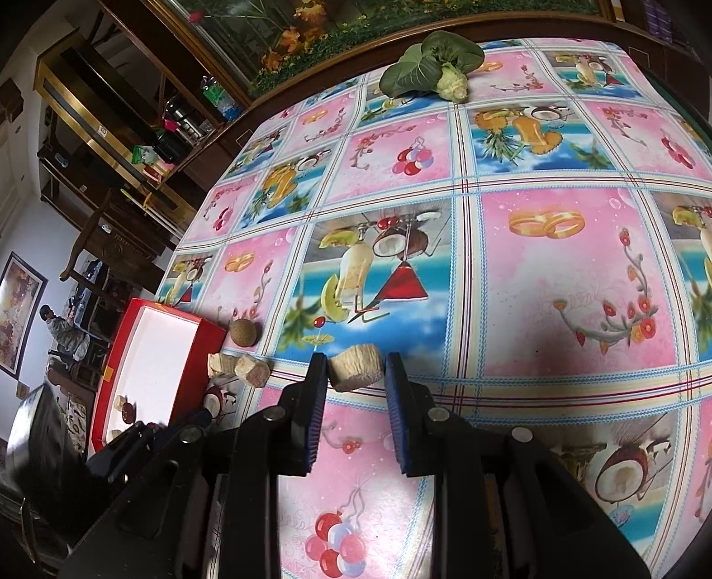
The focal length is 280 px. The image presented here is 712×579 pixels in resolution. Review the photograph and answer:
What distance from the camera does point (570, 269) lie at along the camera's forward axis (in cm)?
12.3

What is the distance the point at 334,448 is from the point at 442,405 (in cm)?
6.5

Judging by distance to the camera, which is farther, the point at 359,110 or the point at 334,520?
the point at 359,110

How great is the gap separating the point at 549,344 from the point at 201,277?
14.27 inches

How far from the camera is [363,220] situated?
219 millimetres

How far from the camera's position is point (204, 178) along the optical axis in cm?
141.5

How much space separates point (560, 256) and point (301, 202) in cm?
24.4

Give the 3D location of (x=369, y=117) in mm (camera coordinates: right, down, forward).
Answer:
(18, -232, 325)

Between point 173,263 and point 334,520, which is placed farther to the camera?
point 173,263

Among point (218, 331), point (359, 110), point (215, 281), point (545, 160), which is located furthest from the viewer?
point (359, 110)

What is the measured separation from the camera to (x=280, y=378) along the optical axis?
182mm

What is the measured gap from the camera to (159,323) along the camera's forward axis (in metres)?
0.303

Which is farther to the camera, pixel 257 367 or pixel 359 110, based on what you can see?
pixel 359 110

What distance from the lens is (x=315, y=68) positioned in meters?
0.899

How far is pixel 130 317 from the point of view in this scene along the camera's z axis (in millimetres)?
349

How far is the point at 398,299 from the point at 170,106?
195.0 cm

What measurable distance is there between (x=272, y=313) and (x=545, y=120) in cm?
31.0

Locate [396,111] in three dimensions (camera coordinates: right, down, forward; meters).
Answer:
(0.052, -0.228, 0.302)

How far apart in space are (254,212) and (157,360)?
0.223 meters

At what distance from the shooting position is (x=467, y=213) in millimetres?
175

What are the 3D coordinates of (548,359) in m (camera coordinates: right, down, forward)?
(0.095, 0.034, 0.110)

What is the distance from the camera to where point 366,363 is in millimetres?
112

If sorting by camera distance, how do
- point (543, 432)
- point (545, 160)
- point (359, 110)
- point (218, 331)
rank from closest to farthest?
point (543, 432)
point (545, 160)
point (218, 331)
point (359, 110)
